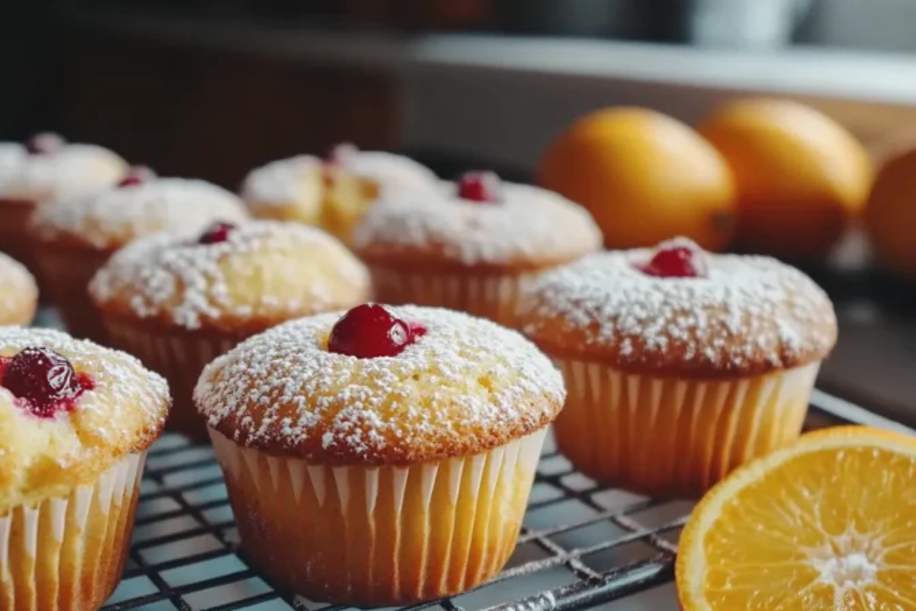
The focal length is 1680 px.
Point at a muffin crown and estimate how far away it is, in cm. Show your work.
Position in the image: (380, 393)
Opposite edges: (195, 398), (563, 388)
Apparent size = √((563 - 195)² + (398 - 388)²) = 368 px
Actual size ≈ 7.7 cm
Depth = focal length · actual size / apparent size = 1680 · 7.7 / 368 = 35.2 cm
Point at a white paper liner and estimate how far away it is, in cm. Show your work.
Position in the image: (380, 521)
Opposite edges: (239, 524), (522, 518)
Apparent size = √((522 - 239)² + (524 - 518)²) = 283 px
Actual size ≈ 6.1 cm
Depth = focal length · actual size / apparent size = 1680 · 6.1 / 283 = 36.2 cm
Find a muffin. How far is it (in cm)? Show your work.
Position in the image: (380, 449)
Opposite edges: (222, 468), (544, 430)
Apparent size = √((544 - 222)² + (468 - 430)²) = 324 px
Actual size ≈ 6.9 cm
Depth = focal length · actual size / apparent size = 1680 · 6.9 / 324 = 35.8 cm
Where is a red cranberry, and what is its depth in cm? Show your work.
Position in the image: (372, 333)
Opposite edges: (327, 338), (424, 330)
Apparent size = √((424 - 327)² + (338 - 330)²) = 97 px
Actual size ≈ 2.1 cm
Depth = focal length · actual size / apparent size = 1680 · 2.1 / 97 = 36.4 cm
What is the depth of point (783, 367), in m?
0.39
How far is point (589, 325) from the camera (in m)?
0.40
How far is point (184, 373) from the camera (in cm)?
43.4
